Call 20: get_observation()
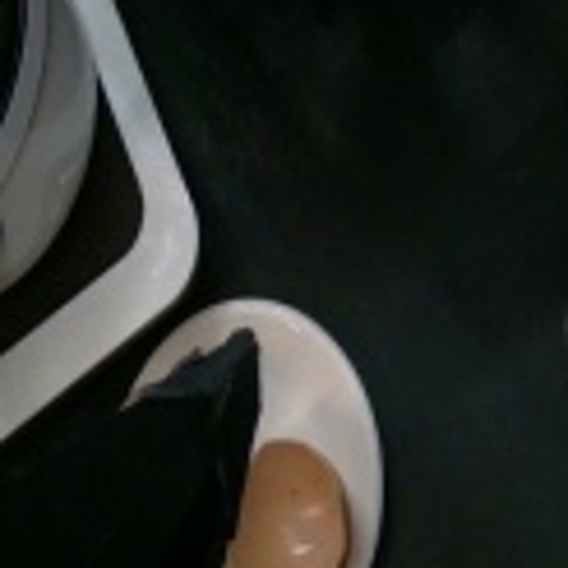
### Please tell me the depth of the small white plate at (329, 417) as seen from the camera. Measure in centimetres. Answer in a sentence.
The depth is 25.7 centimeters.

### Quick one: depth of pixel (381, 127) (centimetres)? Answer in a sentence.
Pixel (381, 127) sits about 27.9 centimeters away.

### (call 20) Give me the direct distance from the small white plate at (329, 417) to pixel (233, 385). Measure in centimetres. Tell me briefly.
13.4 centimeters

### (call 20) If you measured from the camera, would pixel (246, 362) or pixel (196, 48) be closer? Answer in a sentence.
Pixel (246, 362) is nearer the lens.

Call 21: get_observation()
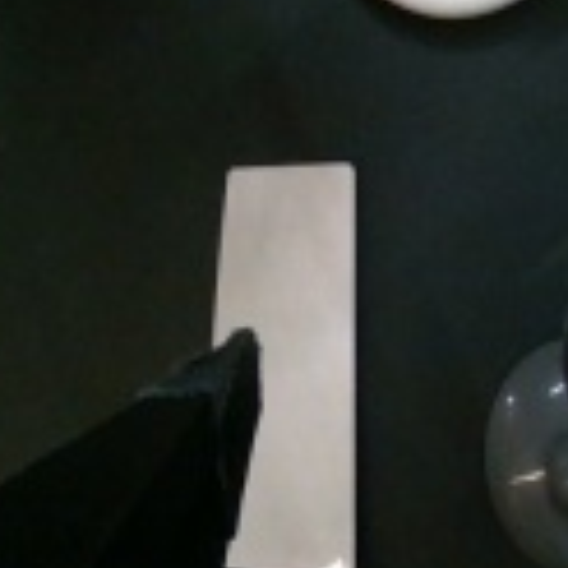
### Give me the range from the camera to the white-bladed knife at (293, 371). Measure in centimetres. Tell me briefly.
Roughly 24.9 centimeters.

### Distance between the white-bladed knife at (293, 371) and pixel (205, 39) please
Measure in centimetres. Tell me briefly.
~9.4 centimeters

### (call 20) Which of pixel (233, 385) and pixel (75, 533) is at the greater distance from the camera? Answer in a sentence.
I'd go with pixel (233, 385).

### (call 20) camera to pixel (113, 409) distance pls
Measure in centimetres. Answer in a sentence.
The depth is 29.1 centimeters.

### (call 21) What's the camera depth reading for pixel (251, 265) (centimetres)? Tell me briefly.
25.5 centimeters.

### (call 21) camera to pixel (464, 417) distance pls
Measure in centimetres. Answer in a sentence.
It's roughly 23.4 centimeters from the lens.

